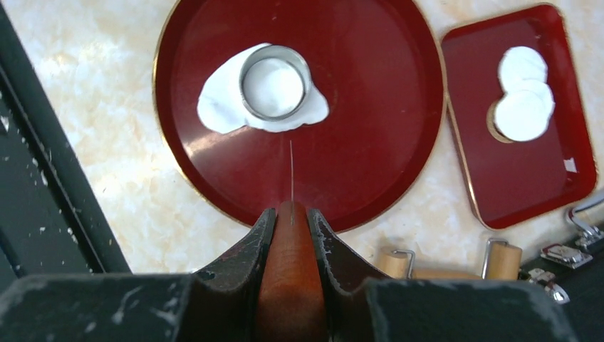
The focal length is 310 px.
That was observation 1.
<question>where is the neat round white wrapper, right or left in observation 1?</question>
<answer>Right.</answer>
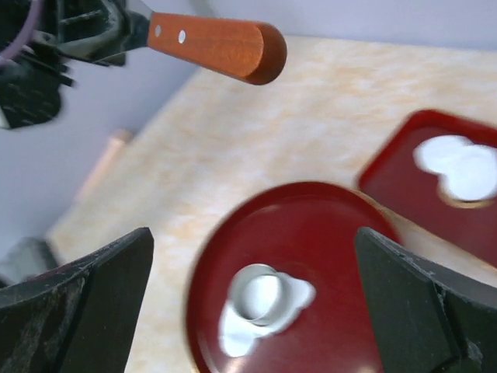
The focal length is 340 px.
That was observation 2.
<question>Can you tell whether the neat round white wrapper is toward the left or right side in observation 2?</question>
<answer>Right.</answer>
